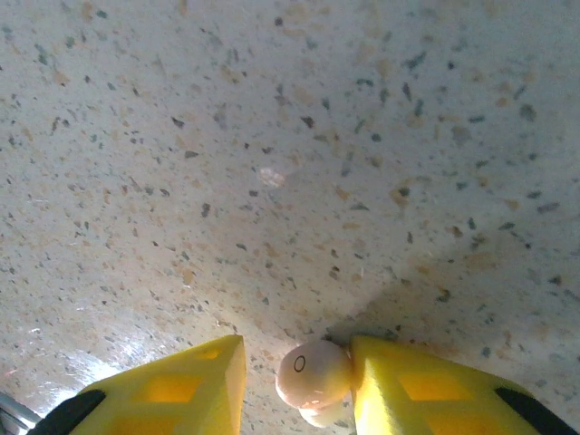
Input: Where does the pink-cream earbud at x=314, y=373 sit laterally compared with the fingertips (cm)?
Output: Right 0.4 cm.
